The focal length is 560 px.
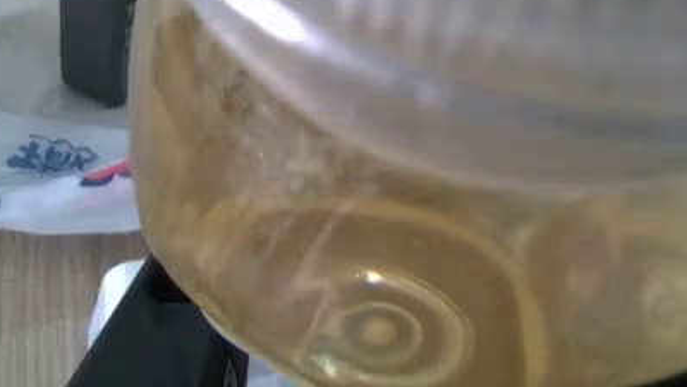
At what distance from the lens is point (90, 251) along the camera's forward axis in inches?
10.39

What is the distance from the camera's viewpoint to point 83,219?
0.23 meters

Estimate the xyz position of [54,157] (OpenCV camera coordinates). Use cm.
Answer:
(-14.4, -1.8, 28.3)

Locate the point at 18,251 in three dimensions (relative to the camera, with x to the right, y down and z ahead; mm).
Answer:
(-143, 25, 252)

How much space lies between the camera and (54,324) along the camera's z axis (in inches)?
9.38

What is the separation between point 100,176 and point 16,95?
0.11 meters

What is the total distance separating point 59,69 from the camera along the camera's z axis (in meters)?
0.32

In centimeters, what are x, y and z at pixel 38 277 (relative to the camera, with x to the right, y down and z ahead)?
(-13.1, 3.6, 24.8)

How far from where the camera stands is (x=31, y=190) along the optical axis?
22.0 centimetres

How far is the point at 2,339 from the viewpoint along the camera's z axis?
0.23 metres

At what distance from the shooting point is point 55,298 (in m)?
0.24

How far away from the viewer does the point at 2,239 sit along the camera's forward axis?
0.25m

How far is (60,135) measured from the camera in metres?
0.29
